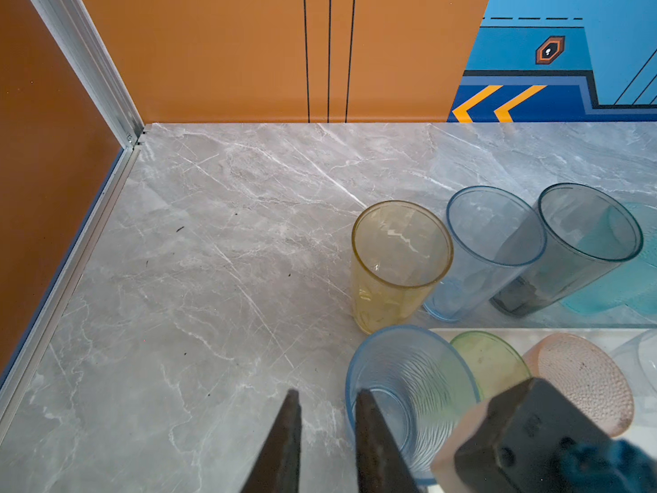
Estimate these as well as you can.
Operator: Which one is closer to the lens, the spot at (575, 87) or the orange side wall located at (3, 204), in this image?
Robot: Checking the spot at (575, 87) against the orange side wall located at (3, 204), the one with less depth is the orange side wall located at (3, 204).
Operator: Determine the additional camera distance of the spot at (138, 8) over the spot at (216, 483).
Robot: The extra depth of the spot at (138, 8) over the spot at (216, 483) is 15.7 cm.
Operator: How far is the spot at (205, 448) from me, looking through this camera?
Robot: The scene depth at the spot at (205, 448) is 29.2 cm.
Operator: Estimate depth: the spot at (401, 341).
Robot: In camera coordinates, the spot at (401, 341) has a depth of 22.5 cm.
